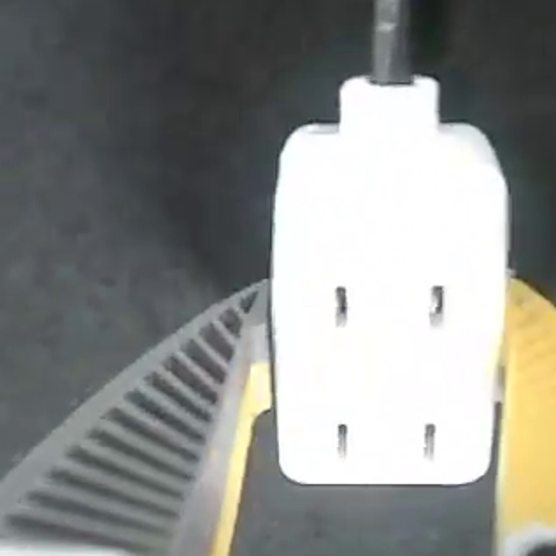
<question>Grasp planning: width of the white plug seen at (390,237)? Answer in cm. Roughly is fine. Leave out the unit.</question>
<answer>3</answer>
